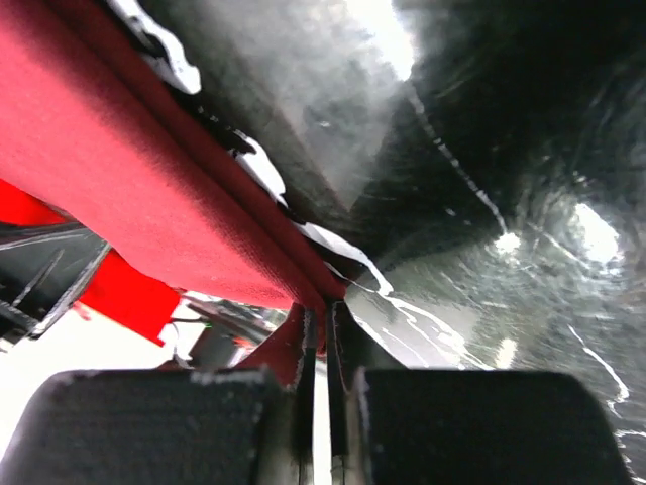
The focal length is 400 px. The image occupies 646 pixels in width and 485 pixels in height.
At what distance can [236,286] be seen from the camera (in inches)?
6.26

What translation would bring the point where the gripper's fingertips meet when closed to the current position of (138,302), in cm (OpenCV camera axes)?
(-25.7, 5.7, 39.1)

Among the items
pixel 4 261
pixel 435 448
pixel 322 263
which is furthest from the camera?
pixel 4 261

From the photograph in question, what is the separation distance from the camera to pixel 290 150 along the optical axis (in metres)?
0.080

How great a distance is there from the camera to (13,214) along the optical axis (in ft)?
1.460

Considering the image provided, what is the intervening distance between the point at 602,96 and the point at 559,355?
7.6 cm

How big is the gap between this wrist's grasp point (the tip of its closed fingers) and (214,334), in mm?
461

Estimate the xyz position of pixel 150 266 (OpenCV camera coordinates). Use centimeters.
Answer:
(-9.6, 1.1, 21.4)

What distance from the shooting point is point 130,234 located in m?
0.181

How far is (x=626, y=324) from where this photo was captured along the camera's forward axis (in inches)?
2.80

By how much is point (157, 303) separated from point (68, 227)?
0.314m

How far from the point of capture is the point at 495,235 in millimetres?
69

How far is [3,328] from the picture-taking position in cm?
25.5

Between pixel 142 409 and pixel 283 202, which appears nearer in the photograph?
pixel 142 409

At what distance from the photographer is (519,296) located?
82 mm

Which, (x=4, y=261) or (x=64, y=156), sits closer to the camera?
(x=64, y=156)

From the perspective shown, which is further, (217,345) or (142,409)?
(217,345)

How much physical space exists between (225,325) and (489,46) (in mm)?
550

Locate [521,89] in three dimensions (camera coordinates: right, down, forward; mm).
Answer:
(22, -17, 43)

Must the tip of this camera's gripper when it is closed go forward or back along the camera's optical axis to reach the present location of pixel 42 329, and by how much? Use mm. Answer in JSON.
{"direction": "forward", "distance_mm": 117}

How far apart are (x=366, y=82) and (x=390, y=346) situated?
14.4cm

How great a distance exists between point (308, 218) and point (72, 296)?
0.838 ft

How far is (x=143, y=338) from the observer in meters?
0.549

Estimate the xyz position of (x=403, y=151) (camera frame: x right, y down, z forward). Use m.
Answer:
(0.012, -0.015, 0.062)

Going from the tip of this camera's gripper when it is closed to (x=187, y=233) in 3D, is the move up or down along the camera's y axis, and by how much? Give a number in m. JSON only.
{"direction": "up", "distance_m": 0.024}

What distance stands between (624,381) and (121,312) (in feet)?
1.823

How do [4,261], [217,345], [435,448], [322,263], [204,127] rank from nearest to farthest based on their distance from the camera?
[435,448]
[204,127]
[322,263]
[4,261]
[217,345]
